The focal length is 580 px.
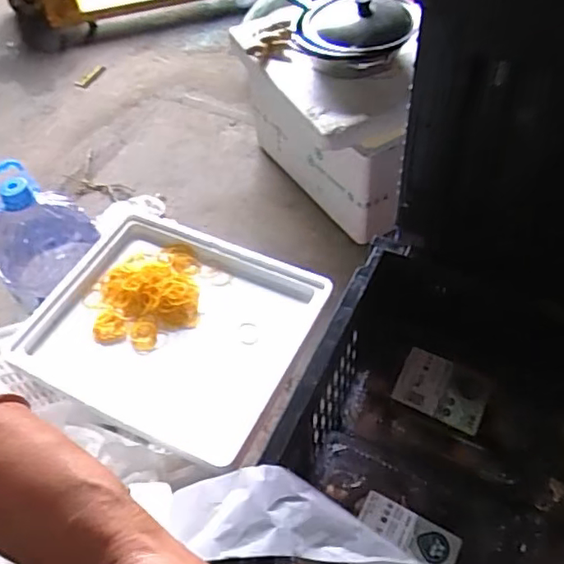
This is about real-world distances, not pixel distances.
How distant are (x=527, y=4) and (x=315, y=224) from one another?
128.9 centimetres

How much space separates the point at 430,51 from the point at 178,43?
2262 mm

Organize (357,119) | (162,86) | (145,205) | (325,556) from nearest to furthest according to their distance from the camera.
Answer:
(325,556) < (357,119) < (145,205) < (162,86)

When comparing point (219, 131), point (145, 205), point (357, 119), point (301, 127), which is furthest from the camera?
point (219, 131)

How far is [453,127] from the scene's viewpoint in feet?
1.499

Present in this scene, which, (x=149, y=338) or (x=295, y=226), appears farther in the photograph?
(x=295, y=226)

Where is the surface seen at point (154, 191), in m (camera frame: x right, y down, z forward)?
(-0.391, -0.279, 1.788)

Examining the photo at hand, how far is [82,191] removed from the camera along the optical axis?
6.143 feet

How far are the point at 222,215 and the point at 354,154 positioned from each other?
512 mm

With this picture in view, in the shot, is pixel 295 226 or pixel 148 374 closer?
pixel 148 374

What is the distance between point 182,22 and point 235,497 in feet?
8.181

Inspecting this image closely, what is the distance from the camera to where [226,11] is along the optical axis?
99.76 inches

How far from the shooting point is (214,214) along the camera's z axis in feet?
5.708

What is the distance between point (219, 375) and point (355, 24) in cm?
89.7

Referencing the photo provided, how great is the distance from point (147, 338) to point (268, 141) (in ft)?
3.071

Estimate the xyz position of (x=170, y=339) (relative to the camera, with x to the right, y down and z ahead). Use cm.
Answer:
(-20.4, 10.6, 106.5)

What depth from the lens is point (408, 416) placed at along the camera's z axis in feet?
1.744

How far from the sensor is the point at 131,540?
0.230 meters

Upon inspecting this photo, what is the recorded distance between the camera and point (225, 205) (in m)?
1.754

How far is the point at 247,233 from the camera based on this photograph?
5.581 feet

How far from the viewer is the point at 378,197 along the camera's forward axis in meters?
1.437

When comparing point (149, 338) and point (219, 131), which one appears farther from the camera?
point (219, 131)

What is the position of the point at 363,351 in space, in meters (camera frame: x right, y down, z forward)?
(0.080, 0.068, 0.568)
